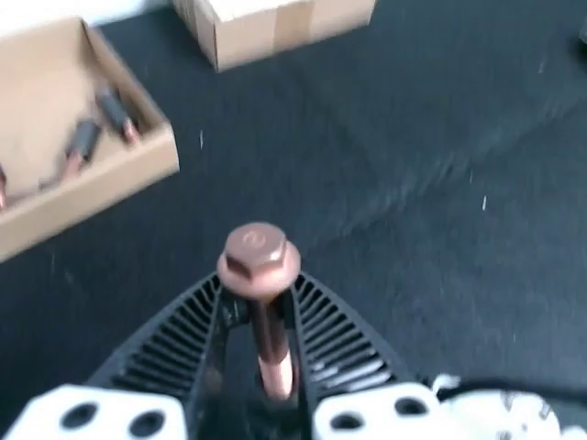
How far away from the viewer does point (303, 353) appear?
9.1 centimetres

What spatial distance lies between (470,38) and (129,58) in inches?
13.36

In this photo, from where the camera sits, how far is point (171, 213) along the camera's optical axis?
29.8 cm

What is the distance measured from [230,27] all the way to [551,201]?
29.9cm

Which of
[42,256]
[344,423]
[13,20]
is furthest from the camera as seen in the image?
[13,20]

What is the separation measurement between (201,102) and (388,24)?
0.219 m

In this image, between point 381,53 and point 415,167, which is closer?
point 415,167

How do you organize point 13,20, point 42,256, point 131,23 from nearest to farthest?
point 42,256 → point 13,20 → point 131,23

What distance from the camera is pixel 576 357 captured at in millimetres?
286

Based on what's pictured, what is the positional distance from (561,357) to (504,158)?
16.8 centimetres

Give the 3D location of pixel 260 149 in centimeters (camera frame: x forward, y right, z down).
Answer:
(33.3, -2.6, -5.6)

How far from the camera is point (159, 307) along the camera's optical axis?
271 millimetres

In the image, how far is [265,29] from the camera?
356 mm

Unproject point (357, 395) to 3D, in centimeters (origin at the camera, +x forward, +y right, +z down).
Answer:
(7.7, 1.2, 3.3)

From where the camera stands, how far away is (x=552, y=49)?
442 mm

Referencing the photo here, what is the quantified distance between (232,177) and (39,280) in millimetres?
146

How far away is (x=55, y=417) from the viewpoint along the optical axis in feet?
0.226

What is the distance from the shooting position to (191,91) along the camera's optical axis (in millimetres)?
352

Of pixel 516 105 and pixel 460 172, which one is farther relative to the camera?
pixel 516 105

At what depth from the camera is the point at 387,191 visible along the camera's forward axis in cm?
33.1

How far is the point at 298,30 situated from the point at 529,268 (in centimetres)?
27.9

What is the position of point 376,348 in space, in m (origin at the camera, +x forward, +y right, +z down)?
(0.092, 0.018, 0.029)

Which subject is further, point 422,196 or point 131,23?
point 131,23
